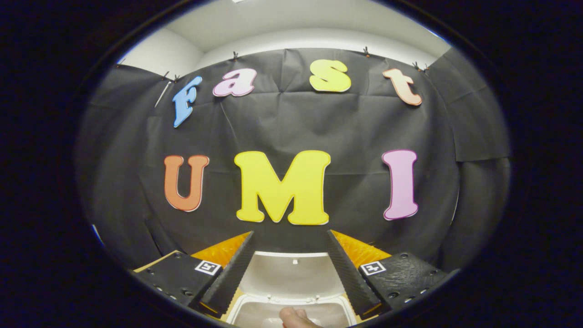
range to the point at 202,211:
51.4cm.
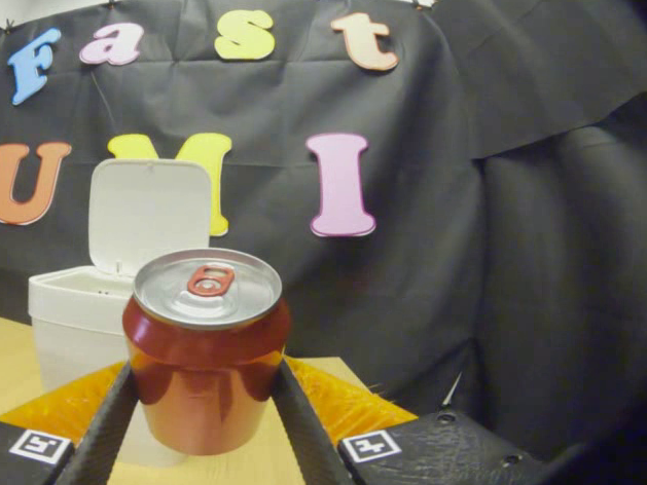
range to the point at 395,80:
87.6cm.
